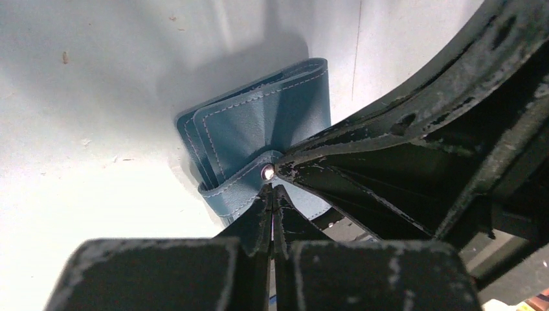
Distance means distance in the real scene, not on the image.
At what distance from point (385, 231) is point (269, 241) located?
65 millimetres

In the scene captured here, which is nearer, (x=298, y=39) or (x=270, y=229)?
(x=270, y=229)

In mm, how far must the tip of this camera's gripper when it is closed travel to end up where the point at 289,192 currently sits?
24

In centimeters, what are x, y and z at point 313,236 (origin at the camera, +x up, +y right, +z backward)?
(-2.3, 1.1, -8.0)

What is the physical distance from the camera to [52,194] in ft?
0.38

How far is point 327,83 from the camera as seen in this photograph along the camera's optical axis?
140 mm

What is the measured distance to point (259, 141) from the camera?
0.454ft

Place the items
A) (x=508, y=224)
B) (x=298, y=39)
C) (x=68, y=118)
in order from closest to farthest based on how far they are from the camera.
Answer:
(x=508, y=224)
(x=68, y=118)
(x=298, y=39)

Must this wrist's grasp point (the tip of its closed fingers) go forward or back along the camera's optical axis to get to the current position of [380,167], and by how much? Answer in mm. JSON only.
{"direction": "back", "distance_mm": 39}

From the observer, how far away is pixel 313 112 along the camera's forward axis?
0.14 meters

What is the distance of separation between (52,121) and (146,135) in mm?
33

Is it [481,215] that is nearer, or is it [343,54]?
[481,215]

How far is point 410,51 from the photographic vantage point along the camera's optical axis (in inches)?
7.15

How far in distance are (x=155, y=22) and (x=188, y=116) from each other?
40mm

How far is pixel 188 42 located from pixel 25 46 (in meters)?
0.05

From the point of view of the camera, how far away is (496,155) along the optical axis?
0.07 meters

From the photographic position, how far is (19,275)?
0.420 ft

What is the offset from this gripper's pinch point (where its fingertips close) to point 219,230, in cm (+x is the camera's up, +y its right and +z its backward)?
(-2.9, -3.5, -3.0)

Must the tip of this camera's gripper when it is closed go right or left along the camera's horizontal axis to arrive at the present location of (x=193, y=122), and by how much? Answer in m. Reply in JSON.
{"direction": "left", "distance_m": 0.036}

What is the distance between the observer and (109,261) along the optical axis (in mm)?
32

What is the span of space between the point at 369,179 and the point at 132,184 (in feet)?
0.36

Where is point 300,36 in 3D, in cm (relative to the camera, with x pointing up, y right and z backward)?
(5.9, 1.2, -13.6)

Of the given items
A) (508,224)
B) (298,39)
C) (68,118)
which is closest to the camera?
(508,224)

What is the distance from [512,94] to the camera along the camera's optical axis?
63 mm

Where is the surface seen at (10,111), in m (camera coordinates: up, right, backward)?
(0.015, -0.093, -0.096)

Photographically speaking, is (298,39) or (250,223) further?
(298,39)
